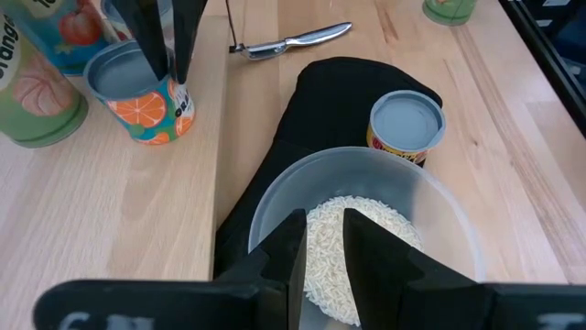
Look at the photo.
Operator: Which image direction, right or left, takes a centred tool toward the bluish lid at pixel (119, 74)?
Robot: left
Operator: Horizontally in the camera view, the space between the similar can at pixel (149, 102) and the grey lid at pixel (407, 120) lies on which side of the grey lid at pixel (407, 120), left or right?
Robot: left
Operator: If a wipe transition reveals the image starting from the left edge, is the gripper revealed before or after the grey lid at pixel (407, 120)?
Robot: before
Operator: If you index the photo as a matrix with rows counted from the top, does the blue-topped can at pixel (59, 23) sit in an earlier row than the similar can at pixel (149, 102)?
Robot: yes
Operator: In the camera's view, shifting the gripper which way, left or right, would widen the sideways gap to the blue-topped can at pixel (59, 23)?
Robot: right
Operator: Swinging the camera left or right would put the bluish lid at pixel (119, 74) farther from the centre of view. Which is it?
Robot: right
